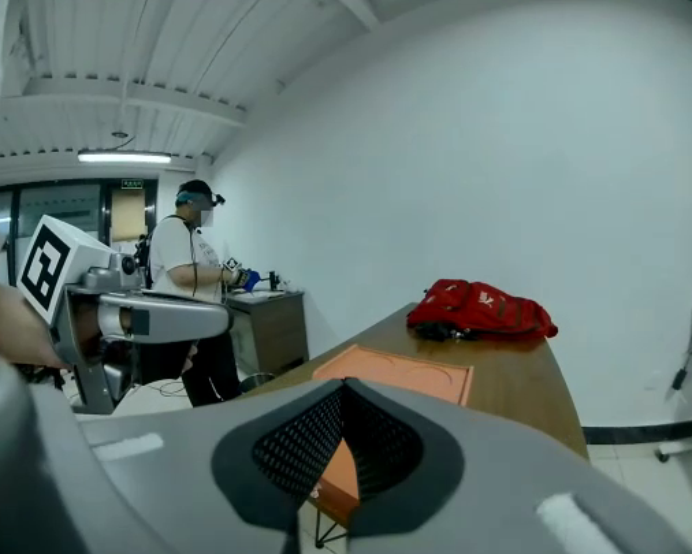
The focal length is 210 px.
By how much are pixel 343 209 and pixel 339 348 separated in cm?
94.3

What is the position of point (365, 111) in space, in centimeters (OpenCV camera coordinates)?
(12.2, -103.0, 109.2)

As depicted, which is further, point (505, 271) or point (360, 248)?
point (360, 248)

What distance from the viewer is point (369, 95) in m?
1.055

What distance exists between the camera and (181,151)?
7.795ft

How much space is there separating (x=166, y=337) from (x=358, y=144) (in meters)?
1.369

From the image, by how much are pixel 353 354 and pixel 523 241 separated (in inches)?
34.21

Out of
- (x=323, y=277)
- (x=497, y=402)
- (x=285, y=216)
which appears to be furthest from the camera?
(x=285, y=216)

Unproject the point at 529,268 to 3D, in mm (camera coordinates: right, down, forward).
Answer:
(788, -40, 716)

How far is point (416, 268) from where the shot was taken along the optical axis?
105.0cm

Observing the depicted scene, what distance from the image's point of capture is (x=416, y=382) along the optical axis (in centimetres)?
29.7

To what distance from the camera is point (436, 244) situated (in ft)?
3.181

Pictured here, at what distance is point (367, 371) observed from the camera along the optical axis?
34.5 centimetres

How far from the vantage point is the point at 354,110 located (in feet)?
3.724

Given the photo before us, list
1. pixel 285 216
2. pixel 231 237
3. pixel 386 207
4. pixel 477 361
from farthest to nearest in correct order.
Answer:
pixel 231 237 → pixel 285 216 → pixel 386 207 → pixel 477 361

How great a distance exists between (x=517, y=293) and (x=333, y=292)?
1.078m

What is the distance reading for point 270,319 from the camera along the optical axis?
139.6 cm

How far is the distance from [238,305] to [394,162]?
4.510ft

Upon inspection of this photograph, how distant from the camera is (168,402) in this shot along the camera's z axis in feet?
3.889

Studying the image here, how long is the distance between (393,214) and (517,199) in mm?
612

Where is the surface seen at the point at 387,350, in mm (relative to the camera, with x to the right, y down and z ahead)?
(118, 209, 559)

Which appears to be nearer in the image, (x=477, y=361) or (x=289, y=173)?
(x=477, y=361)

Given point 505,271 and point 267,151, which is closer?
point 505,271
